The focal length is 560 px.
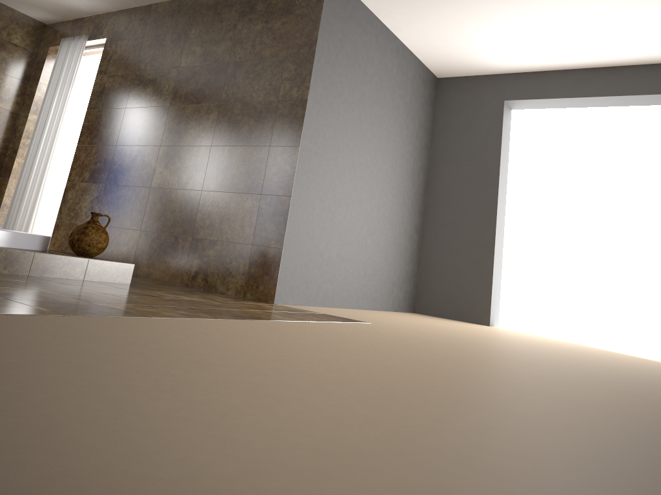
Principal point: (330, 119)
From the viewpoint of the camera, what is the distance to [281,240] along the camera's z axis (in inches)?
149

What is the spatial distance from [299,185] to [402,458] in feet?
10.4

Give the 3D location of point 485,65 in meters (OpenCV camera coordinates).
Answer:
(1.57, -0.55, 5.67)

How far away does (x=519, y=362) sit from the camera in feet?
7.60

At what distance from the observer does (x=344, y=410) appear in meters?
1.01

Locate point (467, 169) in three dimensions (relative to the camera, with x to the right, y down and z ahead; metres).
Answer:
(1.40, 0.51, 5.69)

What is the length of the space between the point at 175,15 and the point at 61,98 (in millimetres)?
1588

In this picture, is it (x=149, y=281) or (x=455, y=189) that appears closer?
(x=149, y=281)

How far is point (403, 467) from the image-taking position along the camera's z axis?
2.43 feet

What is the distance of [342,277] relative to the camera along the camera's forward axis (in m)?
4.38

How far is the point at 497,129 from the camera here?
5.66 m

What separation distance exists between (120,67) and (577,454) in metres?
5.15

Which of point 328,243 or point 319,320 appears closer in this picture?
point 319,320

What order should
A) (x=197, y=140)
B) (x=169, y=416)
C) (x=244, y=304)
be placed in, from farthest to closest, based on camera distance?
(x=197, y=140) > (x=244, y=304) > (x=169, y=416)

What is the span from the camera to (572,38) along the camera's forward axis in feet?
15.9

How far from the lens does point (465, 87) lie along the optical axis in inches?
235

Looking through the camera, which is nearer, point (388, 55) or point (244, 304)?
point (244, 304)

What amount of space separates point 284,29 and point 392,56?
1285 millimetres

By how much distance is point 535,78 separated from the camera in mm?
5611

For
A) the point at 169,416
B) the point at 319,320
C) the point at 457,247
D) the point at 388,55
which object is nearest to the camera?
the point at 169,416

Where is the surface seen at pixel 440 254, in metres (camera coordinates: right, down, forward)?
(1.10, 1.35, 5.56)

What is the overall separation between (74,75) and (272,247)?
3204mm

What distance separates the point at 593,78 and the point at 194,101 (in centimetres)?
371
